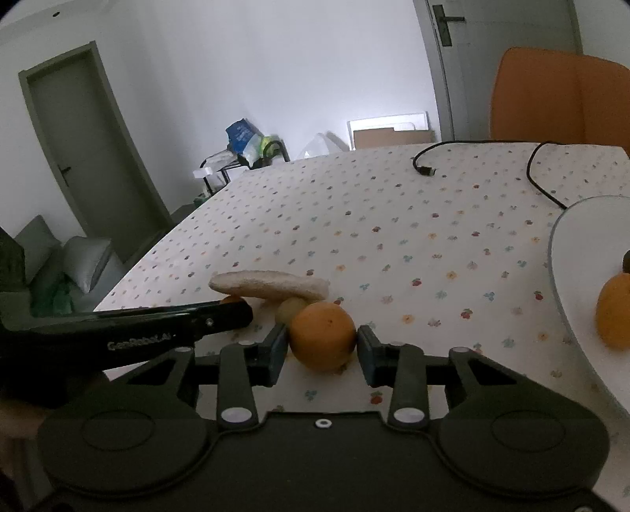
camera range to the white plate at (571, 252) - 135 millimeters
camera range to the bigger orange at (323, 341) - 133 millimeters
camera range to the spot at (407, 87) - 1314 millimeters
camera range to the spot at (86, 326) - 92 millimeters
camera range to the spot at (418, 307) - 181 millimeters
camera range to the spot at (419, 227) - 247 millimeters
